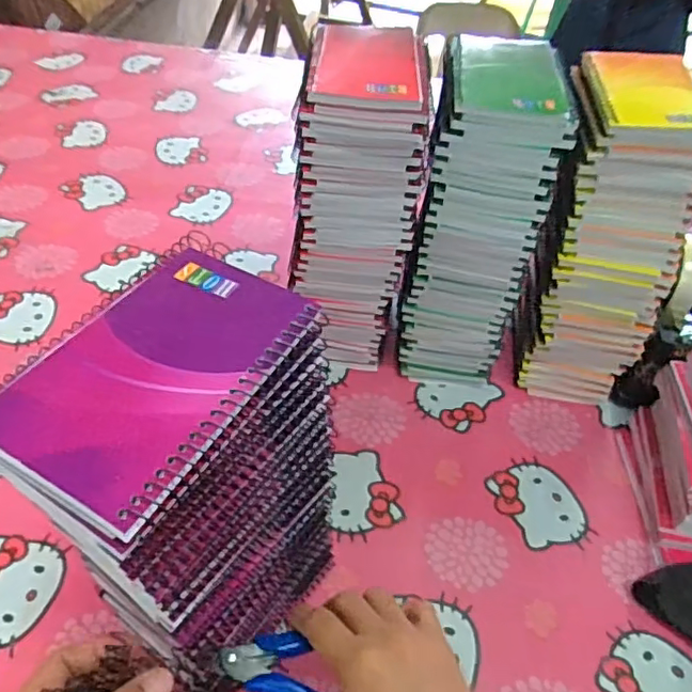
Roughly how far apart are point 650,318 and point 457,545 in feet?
0.840

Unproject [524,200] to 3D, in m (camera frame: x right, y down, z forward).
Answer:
(0.137, -0.112, 0.475)

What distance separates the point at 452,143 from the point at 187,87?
0.746m

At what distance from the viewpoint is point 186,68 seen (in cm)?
108.9

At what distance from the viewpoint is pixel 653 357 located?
58.0 cm

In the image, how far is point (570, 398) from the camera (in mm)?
626

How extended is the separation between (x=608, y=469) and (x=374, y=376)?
0.782 feet

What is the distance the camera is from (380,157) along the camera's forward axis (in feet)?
1.517

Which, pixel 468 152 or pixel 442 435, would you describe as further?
pixel 442 435

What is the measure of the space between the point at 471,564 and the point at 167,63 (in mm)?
999

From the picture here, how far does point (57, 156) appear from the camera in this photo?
0.866m

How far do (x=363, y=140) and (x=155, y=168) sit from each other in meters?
0.514

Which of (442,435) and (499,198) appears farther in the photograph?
(442,435)

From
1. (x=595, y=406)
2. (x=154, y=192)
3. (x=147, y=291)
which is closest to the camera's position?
(x=147, y=291)

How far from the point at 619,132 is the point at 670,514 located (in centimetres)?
31.5

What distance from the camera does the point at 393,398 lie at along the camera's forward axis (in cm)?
61.7

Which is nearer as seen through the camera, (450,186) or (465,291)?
(450,186)

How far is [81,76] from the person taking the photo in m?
1.035

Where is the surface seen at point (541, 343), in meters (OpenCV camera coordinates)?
(0.185, -0.003, 0.583)

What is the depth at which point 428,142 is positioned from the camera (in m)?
0.455

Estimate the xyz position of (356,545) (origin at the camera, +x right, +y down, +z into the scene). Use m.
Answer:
(0.008, 0.165, 0.512)

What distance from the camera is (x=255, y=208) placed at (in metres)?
0.810

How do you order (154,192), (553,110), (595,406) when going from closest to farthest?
(553,110), (595,406), (154,192)
